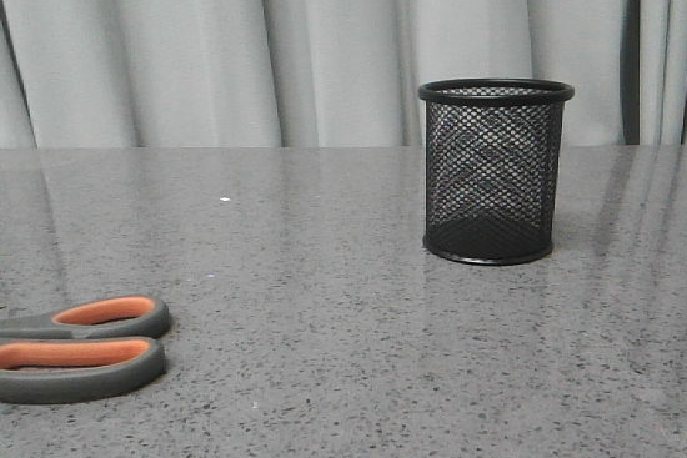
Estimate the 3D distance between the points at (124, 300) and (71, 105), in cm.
46.7
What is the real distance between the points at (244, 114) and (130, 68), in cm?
14.5
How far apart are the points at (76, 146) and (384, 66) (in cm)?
34.5
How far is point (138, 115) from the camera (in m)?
0.70
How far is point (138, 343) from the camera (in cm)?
25.8
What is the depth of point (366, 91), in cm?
65.4
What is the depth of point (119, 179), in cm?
68.9
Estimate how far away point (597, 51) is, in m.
0.67
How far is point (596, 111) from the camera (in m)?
0.70
